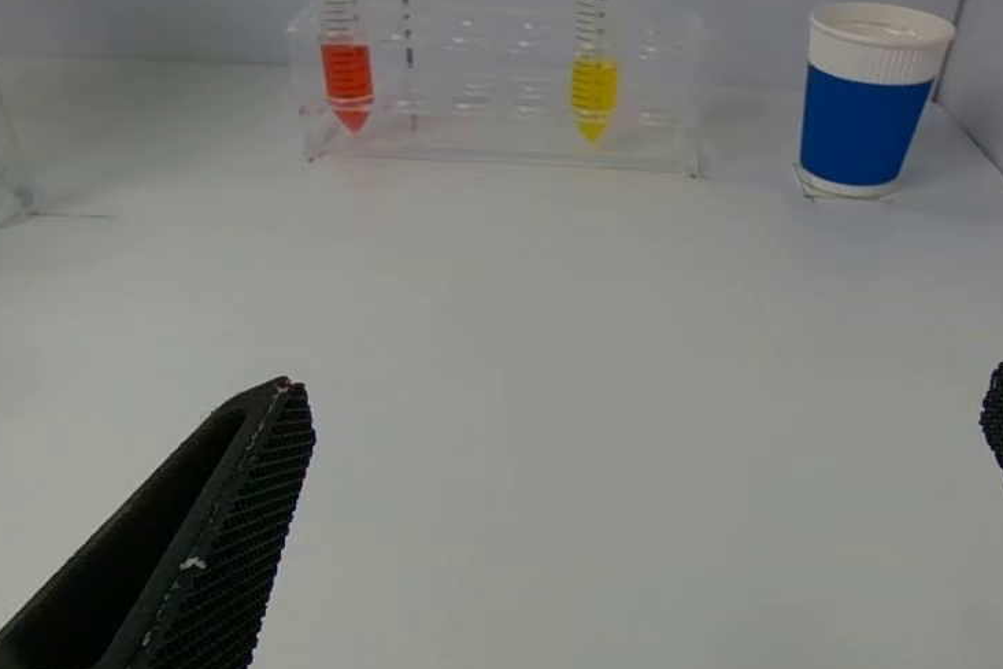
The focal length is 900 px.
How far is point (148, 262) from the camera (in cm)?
42.8
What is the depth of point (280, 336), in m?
0.383
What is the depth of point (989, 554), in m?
0.296
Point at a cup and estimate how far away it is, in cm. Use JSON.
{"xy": [880, 44], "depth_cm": 45.4}
